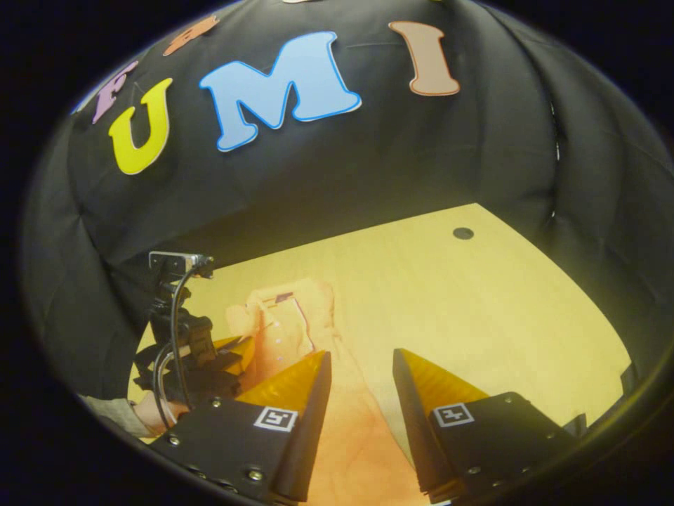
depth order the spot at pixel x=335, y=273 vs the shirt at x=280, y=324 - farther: spot at pixel x=335, y=273
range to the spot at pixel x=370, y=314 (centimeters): 37.1
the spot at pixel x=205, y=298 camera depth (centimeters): 55.9
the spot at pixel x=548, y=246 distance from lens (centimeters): 49.4
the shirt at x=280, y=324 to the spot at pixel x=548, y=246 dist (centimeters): 83.1
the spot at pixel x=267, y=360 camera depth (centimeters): 33.1
